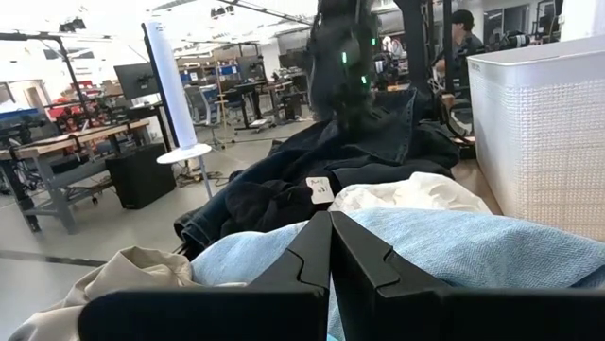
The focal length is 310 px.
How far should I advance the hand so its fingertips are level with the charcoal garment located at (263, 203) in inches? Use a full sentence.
Counting only the direction the gripper points, the charcoal garment located at (263, 203) is ahead of the jaw tips by 10.2 inches.
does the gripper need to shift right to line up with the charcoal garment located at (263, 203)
no
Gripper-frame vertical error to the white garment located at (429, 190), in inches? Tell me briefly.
Move 3.3 inches down.
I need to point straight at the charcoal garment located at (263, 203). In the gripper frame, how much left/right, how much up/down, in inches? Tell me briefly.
Shift 2.5 inches left and 4.5 inches down.
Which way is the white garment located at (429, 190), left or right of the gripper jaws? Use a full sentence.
The side of the gripper that the white garment located at (429, 190) is on is the right.
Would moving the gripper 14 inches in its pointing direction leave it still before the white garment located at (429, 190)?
no
